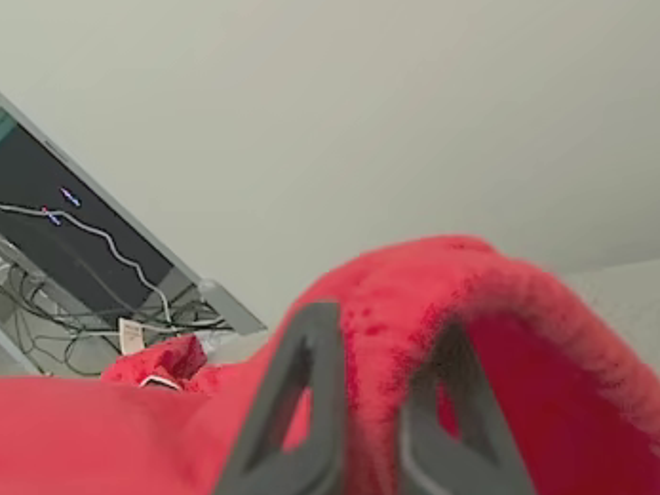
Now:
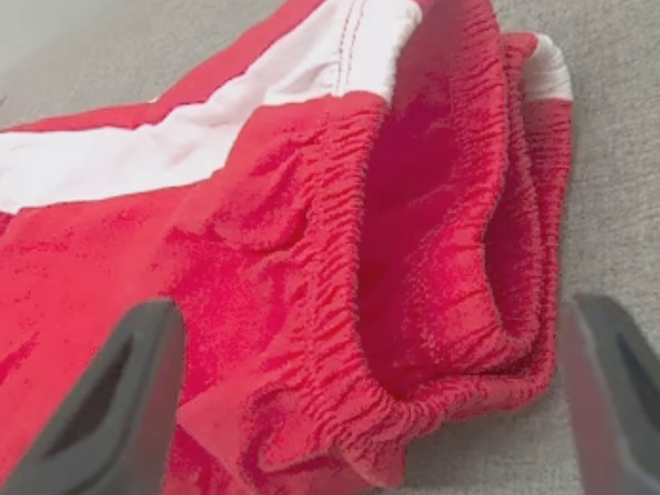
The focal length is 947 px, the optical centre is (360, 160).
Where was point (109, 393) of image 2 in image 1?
on the gripper
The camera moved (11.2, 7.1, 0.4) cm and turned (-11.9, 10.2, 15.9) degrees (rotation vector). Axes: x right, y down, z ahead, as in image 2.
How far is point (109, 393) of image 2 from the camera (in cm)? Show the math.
In image 1: it moves with the camera, so can't triangulate
Estimated depth: about 8.9 cm
